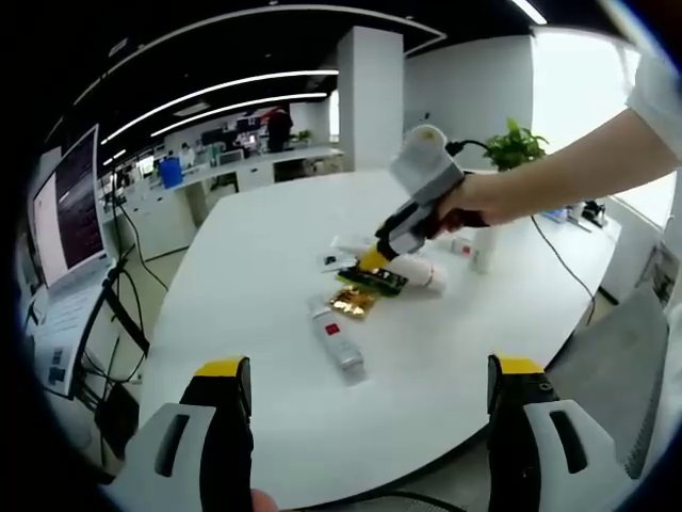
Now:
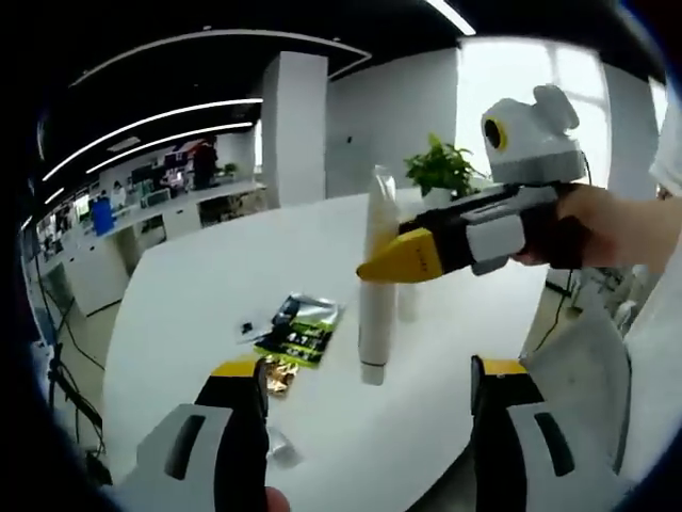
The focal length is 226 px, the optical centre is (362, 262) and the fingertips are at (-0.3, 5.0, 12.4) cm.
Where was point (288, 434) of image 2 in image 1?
[361, 349]
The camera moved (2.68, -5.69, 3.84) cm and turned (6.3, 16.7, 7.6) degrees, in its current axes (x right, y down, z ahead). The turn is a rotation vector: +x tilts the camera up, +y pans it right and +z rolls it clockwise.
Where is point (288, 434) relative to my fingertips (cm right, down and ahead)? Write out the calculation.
Same point in image 1: (361, 349)
Lens distortion: too large to triangulate
Estimated depth ≈ 19.4 cm
Right of the camera ≈ -8.6 cm
Down from the camera ≈ 19.8 cm
From the fingertips = (right, down, depth) − fingertips = (-8.6, 19.8, 19.4) − (-0.3, 5.0, 12.4) = (-8.3, 14.8, 7.0) cm
Between the fingers? no
